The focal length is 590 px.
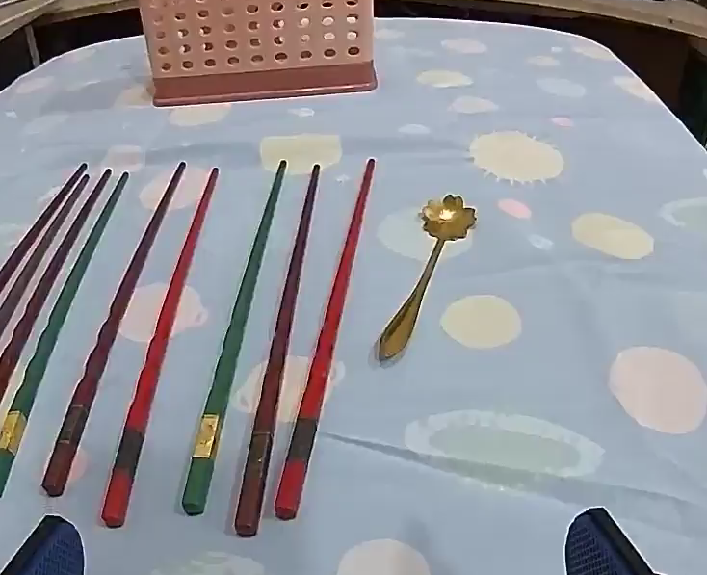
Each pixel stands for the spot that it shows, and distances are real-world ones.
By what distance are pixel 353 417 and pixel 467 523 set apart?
0.199ft

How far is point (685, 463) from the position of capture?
0.199 meters

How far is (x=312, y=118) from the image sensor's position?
427 millimetres

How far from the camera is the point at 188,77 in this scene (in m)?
0.459

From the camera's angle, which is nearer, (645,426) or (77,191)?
(645,426)

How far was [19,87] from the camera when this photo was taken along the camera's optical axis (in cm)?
56.6

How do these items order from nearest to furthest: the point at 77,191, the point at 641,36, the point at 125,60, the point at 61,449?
the point at 61,449 < the point at 77,191 < the point at 125,60 < the point at 641,36

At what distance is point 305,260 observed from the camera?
0.298 meters

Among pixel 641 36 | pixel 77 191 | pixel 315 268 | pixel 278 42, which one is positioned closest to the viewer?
pixel 315 268

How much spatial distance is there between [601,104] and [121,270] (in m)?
0.396

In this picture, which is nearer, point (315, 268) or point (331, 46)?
point (315, 268)

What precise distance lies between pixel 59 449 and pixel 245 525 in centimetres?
8.5

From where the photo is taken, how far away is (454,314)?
266mm

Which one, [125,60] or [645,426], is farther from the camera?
[125,60]

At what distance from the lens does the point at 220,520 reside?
18.9 cm

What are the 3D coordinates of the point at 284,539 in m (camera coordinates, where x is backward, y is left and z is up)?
(-0.184, 0.022, -0.083)

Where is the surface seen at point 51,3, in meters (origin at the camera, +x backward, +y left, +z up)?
(-0.644, 0.383, 0.382)

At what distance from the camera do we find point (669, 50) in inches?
31.96

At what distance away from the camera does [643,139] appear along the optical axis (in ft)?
1.349

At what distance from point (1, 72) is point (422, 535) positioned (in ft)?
2.707

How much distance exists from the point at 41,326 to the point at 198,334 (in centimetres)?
8.6

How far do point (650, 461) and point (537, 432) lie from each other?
47mm

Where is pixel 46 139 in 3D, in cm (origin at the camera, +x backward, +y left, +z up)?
(-44.2, 25.2, 13.0)
